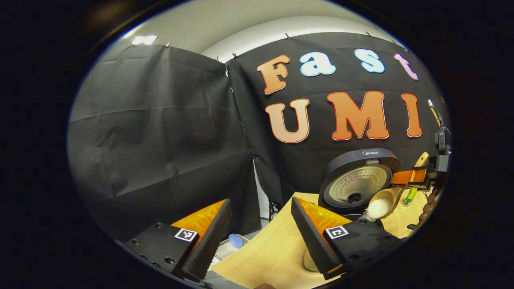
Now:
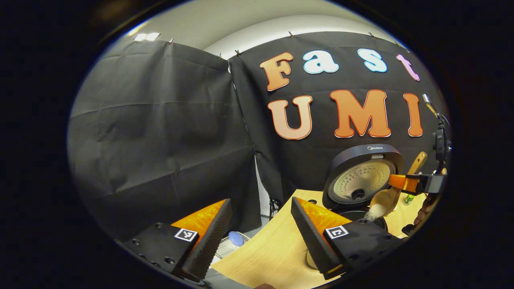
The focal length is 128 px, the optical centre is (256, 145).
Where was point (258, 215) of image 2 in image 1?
[257, 218]
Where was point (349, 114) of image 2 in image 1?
[346, 116]
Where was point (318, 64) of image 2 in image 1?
[315, 66]
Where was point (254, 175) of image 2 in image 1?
[253, 178]
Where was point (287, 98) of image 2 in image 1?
[284, 101]
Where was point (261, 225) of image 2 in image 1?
[260, 227]
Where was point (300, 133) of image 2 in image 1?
[298, 136]
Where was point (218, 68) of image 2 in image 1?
[215, 72]
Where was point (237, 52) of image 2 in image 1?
[234, 55]
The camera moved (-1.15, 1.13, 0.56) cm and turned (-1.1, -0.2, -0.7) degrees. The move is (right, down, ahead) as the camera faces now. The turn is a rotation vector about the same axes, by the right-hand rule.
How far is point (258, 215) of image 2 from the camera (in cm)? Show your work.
Same point in image 1: (257, 218)
Lens distortion: too large to triangulate
Depth ≈ 118.3 cm
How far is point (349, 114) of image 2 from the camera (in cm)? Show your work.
Same point in image 1: (346, 116)
Lens distortion: too large to triangulate
Depth ≈ 56.6 cm
